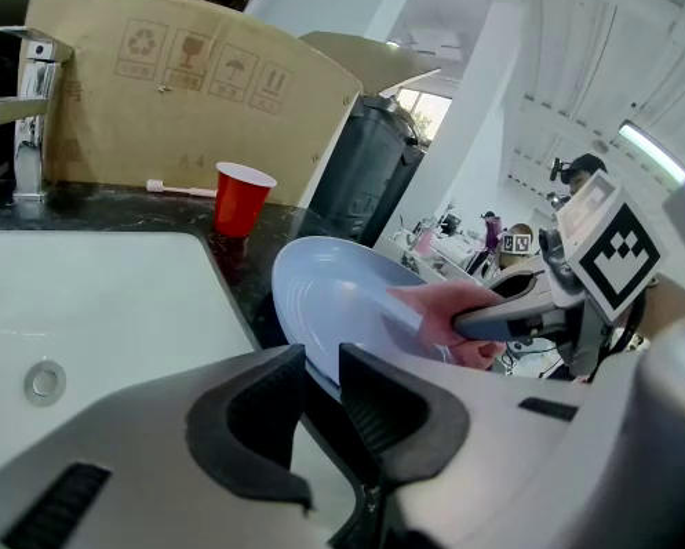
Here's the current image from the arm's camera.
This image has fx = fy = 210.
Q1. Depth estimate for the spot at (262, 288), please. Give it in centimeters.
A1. It's roughly 19.5 cm from the lens.

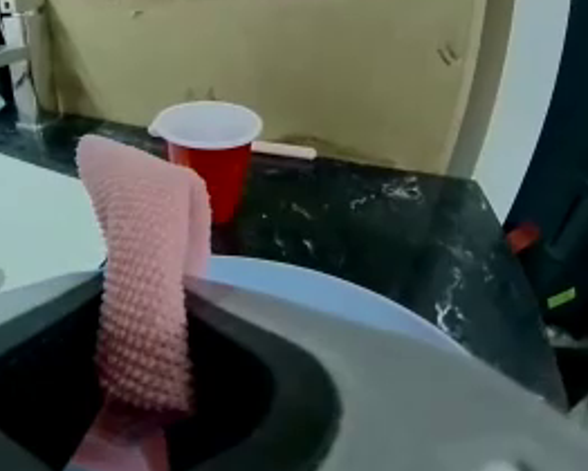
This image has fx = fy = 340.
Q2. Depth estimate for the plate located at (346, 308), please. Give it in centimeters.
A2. It's roughly 18.8 cm from the lens.

